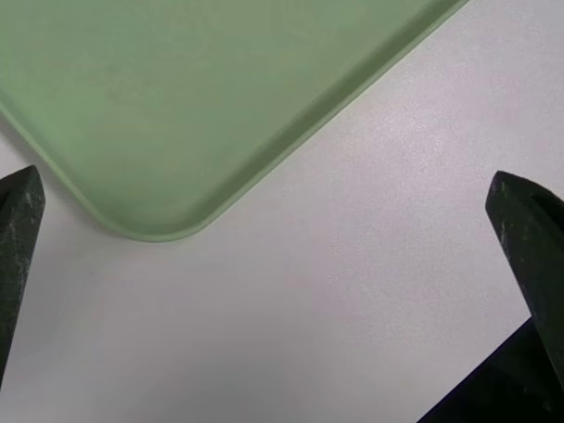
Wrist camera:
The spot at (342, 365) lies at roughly 10.9 inches from the camera.
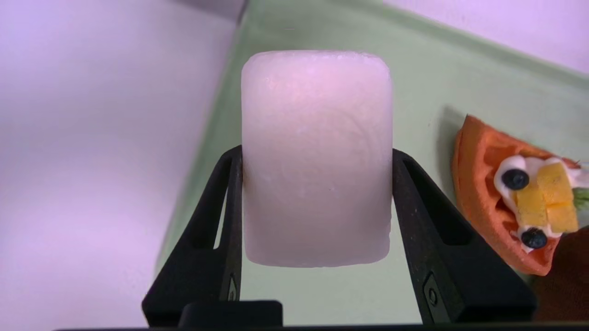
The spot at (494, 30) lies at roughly 9.0 inches from the camera.
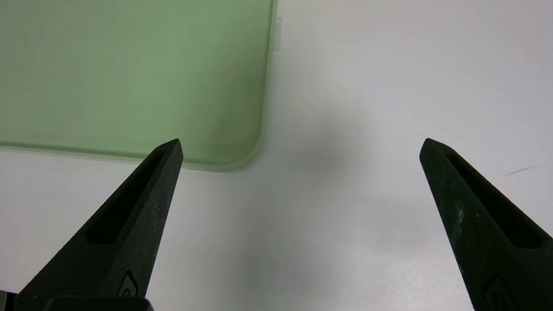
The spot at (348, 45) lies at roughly 10.5 inches from the camera.
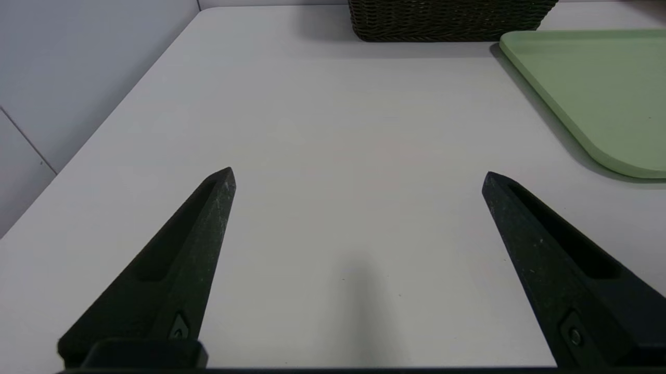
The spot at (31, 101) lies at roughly 10.1 inches from the camera.
